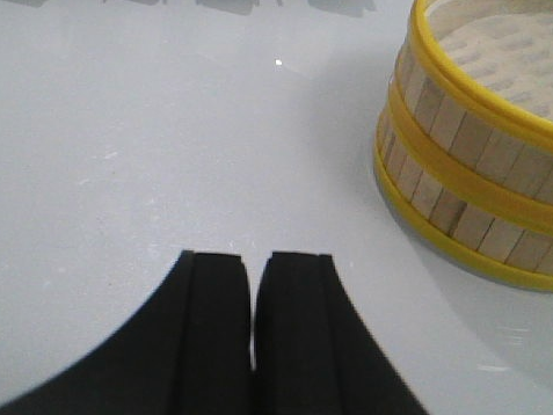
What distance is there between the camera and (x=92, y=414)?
2.64 inches

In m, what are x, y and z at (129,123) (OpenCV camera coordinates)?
(-0.120, -0.068, 0.455)

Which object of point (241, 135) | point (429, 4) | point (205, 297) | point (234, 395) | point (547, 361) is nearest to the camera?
point (234, 395)

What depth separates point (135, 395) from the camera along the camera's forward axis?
7.1cm

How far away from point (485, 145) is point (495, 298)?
111mm

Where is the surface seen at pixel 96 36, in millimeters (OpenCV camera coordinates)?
(-172, -163, 530)

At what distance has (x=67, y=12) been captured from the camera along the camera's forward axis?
1.809 ft

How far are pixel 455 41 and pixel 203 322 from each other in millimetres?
369

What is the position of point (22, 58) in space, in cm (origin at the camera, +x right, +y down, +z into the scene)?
(-22.9, -13.4, 49.9)

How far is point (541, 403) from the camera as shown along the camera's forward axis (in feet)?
1.11

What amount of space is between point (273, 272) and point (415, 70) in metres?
0.29

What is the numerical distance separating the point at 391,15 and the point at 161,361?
1.891ft

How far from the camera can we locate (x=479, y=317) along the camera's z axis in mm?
371

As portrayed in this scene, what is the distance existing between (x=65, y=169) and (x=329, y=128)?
21.3cm

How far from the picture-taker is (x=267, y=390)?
78mm

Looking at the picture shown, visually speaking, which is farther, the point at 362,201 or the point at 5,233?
the point at 362,201

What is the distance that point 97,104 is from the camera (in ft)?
1.53

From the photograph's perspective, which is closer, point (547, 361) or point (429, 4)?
point (547, 361)

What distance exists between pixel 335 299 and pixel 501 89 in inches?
12.57

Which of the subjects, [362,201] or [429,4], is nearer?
[429,4]

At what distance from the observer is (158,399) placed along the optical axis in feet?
0.23

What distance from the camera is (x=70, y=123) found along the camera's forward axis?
0.45 meters

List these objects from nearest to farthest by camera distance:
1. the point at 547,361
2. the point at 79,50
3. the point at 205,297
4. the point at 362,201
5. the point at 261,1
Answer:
the point at 205,297
the point at 547,361
the point at 362,201
the point at 79,50
the point at 261,1
